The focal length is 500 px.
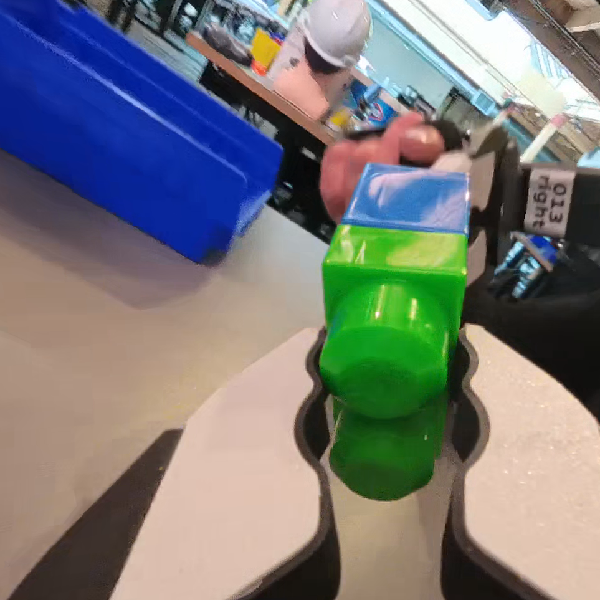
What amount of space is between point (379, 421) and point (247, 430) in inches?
1.37

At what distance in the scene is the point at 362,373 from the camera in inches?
4.00

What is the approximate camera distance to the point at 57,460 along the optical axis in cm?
26.9

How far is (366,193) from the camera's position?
0.138m

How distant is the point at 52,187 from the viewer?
502 mm

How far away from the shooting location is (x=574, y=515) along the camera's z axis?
2.55 inches

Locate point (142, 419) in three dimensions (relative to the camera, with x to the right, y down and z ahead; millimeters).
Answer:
(-91, 75, 321)

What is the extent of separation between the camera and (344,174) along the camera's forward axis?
1.032 feet

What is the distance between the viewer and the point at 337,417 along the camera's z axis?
4.75 inches

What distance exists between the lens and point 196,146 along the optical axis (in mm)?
471

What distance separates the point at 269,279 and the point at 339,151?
281 mm

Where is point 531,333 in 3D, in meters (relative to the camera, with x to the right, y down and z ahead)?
(0.242, 0.034, 0.485)

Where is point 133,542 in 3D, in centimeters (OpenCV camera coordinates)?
(-2.3, 3.5, 7.3)

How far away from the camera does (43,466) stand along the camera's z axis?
0.262 m
